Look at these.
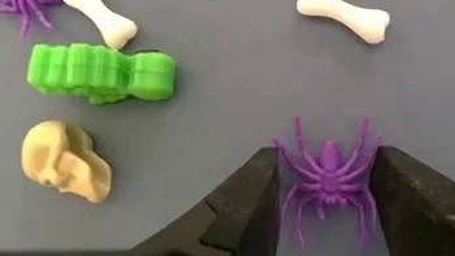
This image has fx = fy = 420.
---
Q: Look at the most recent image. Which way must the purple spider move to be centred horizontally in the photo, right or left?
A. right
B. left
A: B
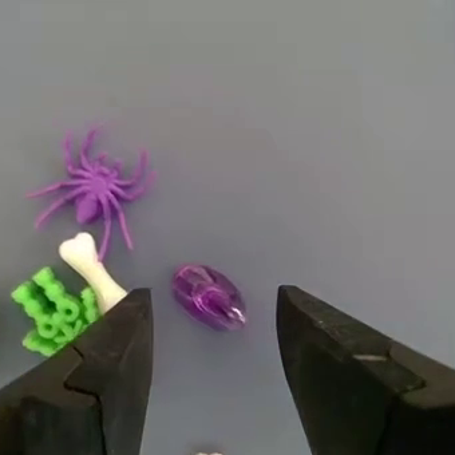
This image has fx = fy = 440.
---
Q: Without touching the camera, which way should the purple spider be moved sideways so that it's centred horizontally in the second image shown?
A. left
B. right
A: B
